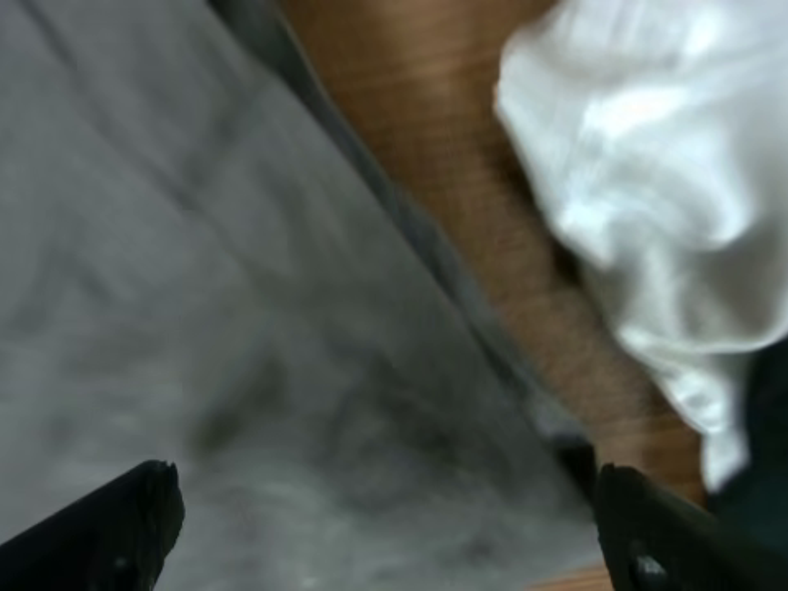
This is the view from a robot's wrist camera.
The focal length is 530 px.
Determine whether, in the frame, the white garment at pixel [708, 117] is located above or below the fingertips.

above

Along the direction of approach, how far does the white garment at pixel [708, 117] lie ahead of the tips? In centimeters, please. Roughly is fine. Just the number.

1

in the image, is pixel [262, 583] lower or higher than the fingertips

lower

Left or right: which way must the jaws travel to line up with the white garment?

right

